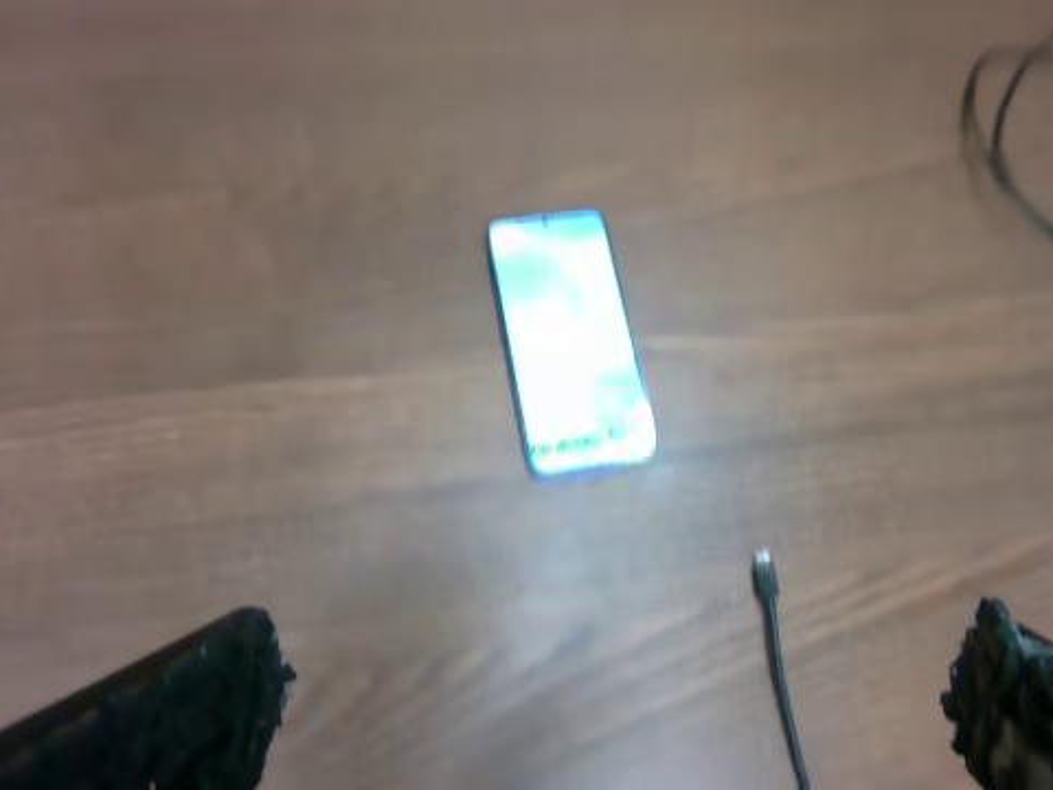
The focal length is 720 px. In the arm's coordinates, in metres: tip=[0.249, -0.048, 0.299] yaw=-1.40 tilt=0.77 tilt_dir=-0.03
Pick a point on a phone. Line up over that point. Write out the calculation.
Phone: at (578, 382)
Spot straight below the gripper: (514, 620)
Error right in the picture: about 0.028 m
Error up in the picture: about 0.133 m
Picture right, in the arm's axes = (cos(yaw), sin(yaw)) = (cos(-1.40), sin(-1.40)) = (0.170, -0.985)
Picture up, in the arm's axes = (-sin(yaw), cos(yaw)) = (0.985, 0.170)
Move = error right * picture right + error up * picture up = 0.028 * (0.170, -0.985) + 0.133 * (0.985, 0.170) = (0.136, -0.005) m
New position = tip + move = (0.249, -0.048) + (0.136, -0.005) = (0.385, -0.053) m
Length of the move = sqrt(0.136^2 + (-0.005)^2) = 0.136 m
Lined up before moving (within 0.02 m)? 0.136 >= 0.02, so no
